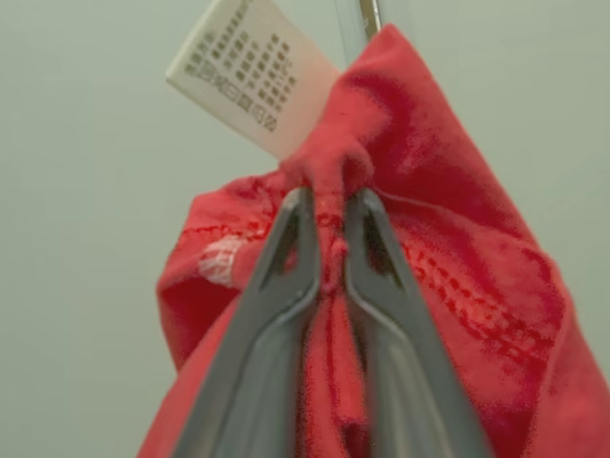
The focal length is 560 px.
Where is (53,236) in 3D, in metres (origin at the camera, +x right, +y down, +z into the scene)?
(-0.269, 0.007, 0.605)

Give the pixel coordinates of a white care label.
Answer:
(254, 64)

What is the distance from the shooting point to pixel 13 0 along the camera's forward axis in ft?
1.850

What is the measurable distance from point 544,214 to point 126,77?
1.664ft

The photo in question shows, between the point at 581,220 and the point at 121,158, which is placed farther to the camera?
the point at 581,220

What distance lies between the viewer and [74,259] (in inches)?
24.11

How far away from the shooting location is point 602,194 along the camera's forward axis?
26.04 inches

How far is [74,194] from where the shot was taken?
603mm

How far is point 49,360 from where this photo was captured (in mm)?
620

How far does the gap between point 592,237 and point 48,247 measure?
625mm

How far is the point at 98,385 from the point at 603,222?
612 millimetres

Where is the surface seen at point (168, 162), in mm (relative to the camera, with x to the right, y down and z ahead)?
(-150, -75, 617)

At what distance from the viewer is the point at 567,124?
650 mm

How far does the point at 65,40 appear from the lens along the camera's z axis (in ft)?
1.901

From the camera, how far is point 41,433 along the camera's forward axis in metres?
0.627

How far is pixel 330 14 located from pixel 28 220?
402 mm
